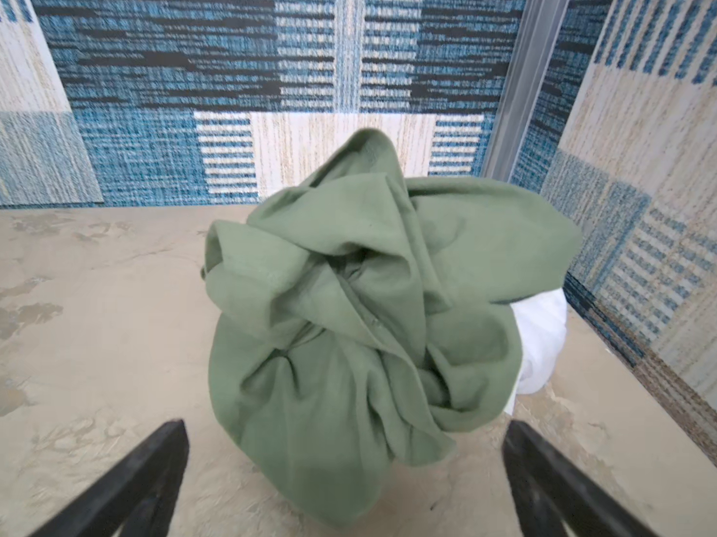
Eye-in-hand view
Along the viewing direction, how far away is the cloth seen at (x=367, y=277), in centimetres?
14.4 centimetres.
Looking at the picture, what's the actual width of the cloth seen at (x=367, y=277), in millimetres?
142 millimetres.
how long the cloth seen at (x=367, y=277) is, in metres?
0.213 metres.
